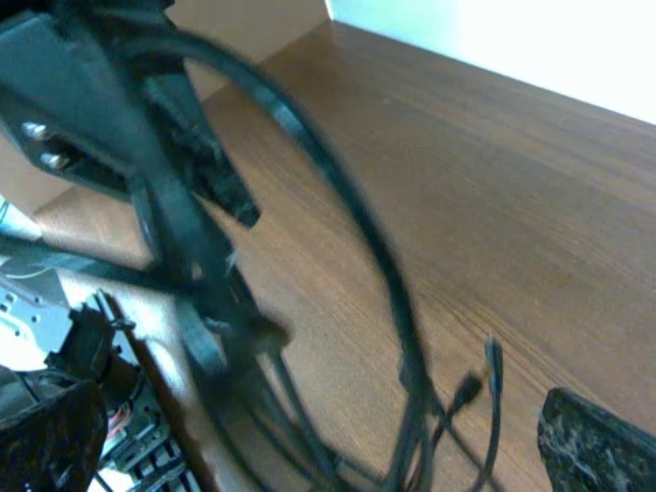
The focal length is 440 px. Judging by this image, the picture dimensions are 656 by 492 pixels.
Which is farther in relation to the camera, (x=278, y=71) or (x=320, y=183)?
(x=278, y=71)

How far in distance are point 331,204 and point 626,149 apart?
417mm

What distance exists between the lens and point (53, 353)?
16.39 inches

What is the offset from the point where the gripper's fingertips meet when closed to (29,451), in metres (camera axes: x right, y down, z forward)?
(-0.047, -0.002, -0.025)

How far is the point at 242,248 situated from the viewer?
2.231 feet

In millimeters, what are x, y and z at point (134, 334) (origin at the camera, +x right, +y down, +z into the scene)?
(-276, 126, 631)

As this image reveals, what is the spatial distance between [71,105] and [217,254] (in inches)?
2.13

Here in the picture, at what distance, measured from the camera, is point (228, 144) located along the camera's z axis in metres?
0.86

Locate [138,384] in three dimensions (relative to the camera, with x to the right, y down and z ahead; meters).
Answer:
(-0.230, 0.169, 0.536)

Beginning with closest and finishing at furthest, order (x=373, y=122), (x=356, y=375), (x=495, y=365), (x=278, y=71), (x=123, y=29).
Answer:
(x=123, y=29) → (x=495, y=365) → (x=356, y=375) → (x=373, y=122) → (x=278, y=71)

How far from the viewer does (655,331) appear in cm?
45.0

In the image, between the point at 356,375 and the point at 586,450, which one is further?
the point at 356,375

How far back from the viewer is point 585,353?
0.46 m

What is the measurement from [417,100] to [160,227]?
739mm

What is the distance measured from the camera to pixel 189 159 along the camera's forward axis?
13.0 cm

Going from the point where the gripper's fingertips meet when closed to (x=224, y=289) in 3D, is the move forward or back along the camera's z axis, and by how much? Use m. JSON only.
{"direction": "forward", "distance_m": 0.040}

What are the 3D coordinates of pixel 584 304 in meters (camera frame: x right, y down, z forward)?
(0.282, 0.064, 0.487)

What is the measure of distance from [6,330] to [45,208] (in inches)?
24.02

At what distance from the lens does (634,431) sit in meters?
0.07

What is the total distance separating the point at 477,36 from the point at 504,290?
490mm

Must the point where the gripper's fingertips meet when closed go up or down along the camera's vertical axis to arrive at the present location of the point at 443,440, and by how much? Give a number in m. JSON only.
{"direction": "down", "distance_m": 0.160}

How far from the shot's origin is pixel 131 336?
24.83 inches

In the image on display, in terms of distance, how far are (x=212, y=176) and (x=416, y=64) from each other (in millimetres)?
825

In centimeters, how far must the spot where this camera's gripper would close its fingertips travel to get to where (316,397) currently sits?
43.2

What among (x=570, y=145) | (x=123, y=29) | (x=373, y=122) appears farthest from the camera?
(x=373, y=122)

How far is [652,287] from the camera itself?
0.48 meters

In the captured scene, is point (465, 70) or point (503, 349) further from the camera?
point (465, 70)
